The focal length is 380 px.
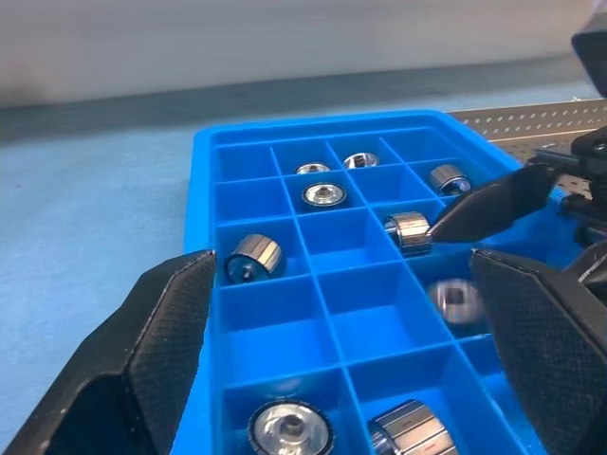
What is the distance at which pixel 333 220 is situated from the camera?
0.822 feet

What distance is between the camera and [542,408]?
73mm

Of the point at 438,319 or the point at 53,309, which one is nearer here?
the point at 438,319

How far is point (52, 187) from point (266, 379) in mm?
319

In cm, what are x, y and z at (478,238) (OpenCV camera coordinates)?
(9.1, 0.6, 19.2)

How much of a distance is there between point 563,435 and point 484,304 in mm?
34

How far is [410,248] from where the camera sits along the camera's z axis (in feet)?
0.77

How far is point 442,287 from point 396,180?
12.3 cm

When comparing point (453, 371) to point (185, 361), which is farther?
point (453, 371)

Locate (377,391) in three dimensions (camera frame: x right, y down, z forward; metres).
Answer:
(0.034, 0.076, 0.170)

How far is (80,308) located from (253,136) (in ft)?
0.61

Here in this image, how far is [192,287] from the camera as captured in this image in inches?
3.28

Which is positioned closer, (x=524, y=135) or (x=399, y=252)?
(x=399, y=252)

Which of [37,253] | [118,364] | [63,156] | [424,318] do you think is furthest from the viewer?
[63,156]

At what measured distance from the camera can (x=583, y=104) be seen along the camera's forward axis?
44.2 cm

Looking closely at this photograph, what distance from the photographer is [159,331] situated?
67 millimetres

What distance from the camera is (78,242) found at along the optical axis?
11.11 inches

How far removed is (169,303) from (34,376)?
17.6 centimetres

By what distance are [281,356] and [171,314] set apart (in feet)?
0.44

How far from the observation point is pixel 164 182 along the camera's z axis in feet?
1.17

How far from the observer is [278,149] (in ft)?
1.07

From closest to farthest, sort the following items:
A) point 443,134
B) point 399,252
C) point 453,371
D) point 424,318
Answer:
point 453,371, point 424,318, point 399,252, point 443,134

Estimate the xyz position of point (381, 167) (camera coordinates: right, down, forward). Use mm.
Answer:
(62, -48, 298)
